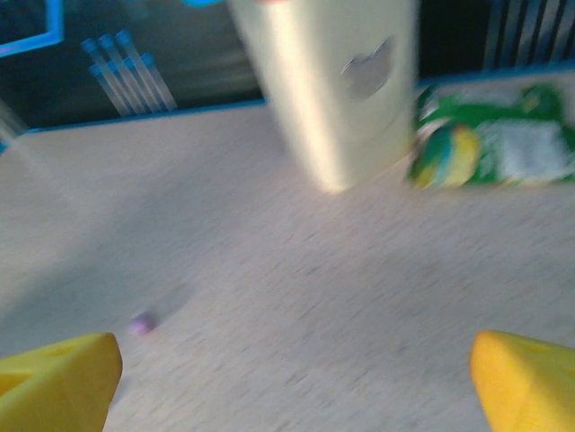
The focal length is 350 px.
Depth check: is pixel (508, 147) in front of pixel (378, 377) from the camera's point of view? Reply YES or NO. NO
What's the depth of the lilac earbud near (139, 324) in this frame? ~325 millimetres
How far apart are the lilac earbud near (139, 324) and pixel (192, 187) in real space, point to point? ~191 millimetres
Would you say pixel (192, 187) sits under 200 millimetres away from the camera? Reply YES or NO. NO
So how far away from us is pixel (4, 332) in this picture? ~383 millimetres
Using depth, how far is pixel (369, 408) from pixel (165, 295)? ~219 millimetres
I want to know how far pixel (378, 377) is from pixel (508, 147). ~236 millimetres
Need depth of pixel (165, 295) from the camera. ~354 millimetres
